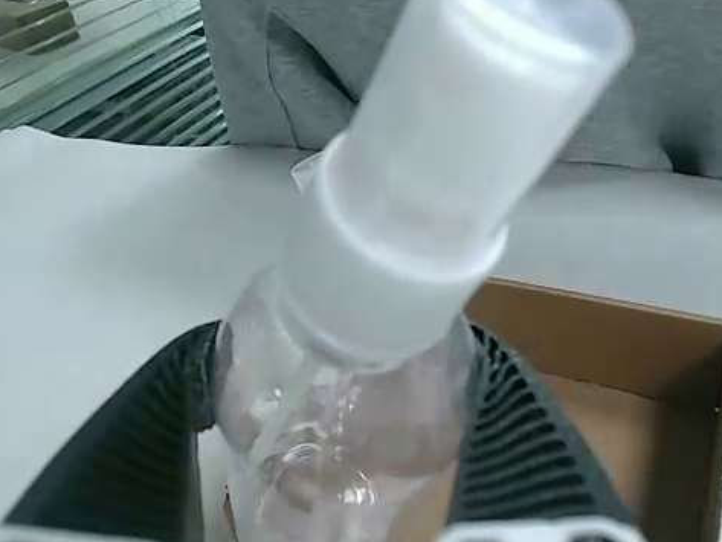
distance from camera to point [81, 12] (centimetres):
78.6
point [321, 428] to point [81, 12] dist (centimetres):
81.2
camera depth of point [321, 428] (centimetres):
11.4
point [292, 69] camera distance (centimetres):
43.6
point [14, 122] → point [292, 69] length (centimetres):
43.0
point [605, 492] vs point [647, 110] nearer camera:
point [605, 492]
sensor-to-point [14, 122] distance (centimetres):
71.8
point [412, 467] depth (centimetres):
11.6
